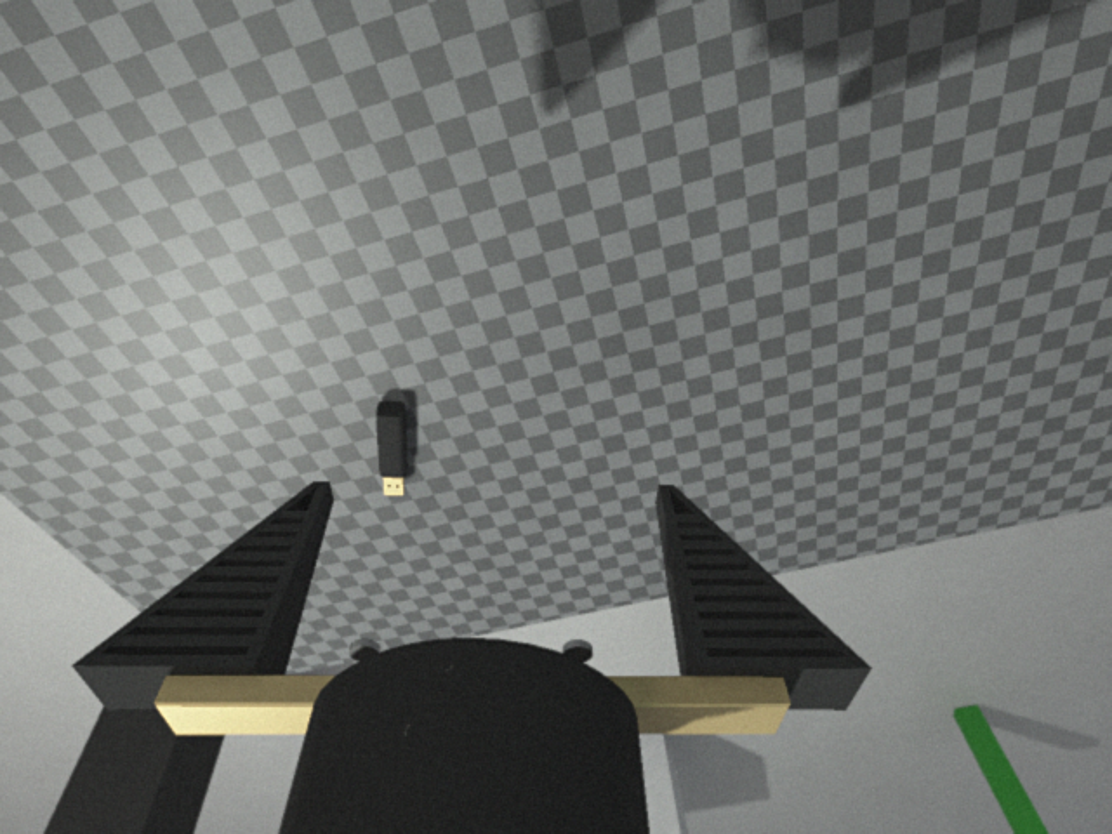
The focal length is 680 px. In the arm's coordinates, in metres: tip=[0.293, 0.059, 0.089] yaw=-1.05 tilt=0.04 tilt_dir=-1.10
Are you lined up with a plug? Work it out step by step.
Plug: pixel (391, 445)
Where the gripper would land: (498, 285)
Gap right in the image ≈ -0.046 m
Gap up in the image ≈ -0.067 m
Image right, in the arm's axes = (cos(yaw), sin(yaw)) = (cos(-1.05), sin(-1.05)) = (0.498, -0.867)
Image up, in the arm's axes = (-sin(yaw), cos(yaw)) = (0.867, 0.498)
Move = gap right · image right + gap up · image up = -0.046 · (0.498, -0.867) + (-0.067) · (0.867, 0.498) = (-0.081, 0.007) m
Target = tip + move = (0.293, 0.059) + (-0.081, 0.007) = (0.212, 0.066) m
Distance to move = √((-0.081)² + 0.007²) = 0.081 m
Lined up (within 0.02 m)? 0.081 ≥ 0.02, so no
